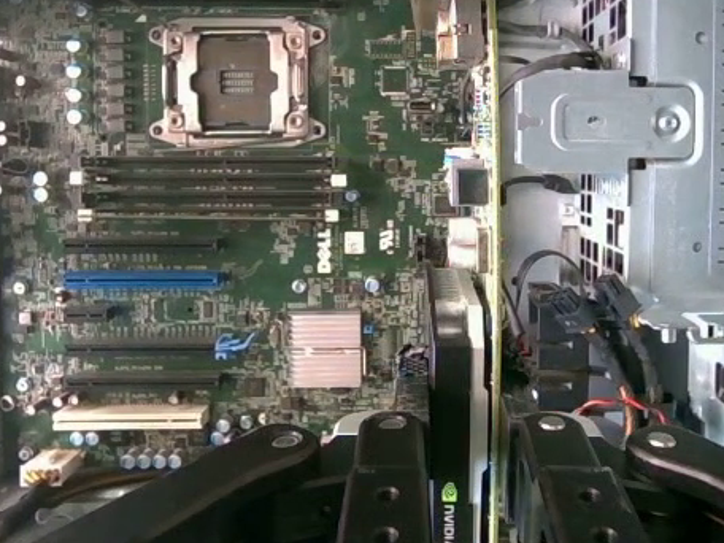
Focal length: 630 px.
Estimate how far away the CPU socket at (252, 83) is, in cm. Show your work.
Real span ≈ 8.5 cm
Edges: (162, 83), (308, 83)
Span in pixels = 308 - 162 = 146 px
Depth = focal length × real span / span in pixels = 630 × 8.5 / 146 = 36.7 cm
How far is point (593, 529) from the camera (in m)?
0.075
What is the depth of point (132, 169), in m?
0.364
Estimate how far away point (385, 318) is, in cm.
37.6
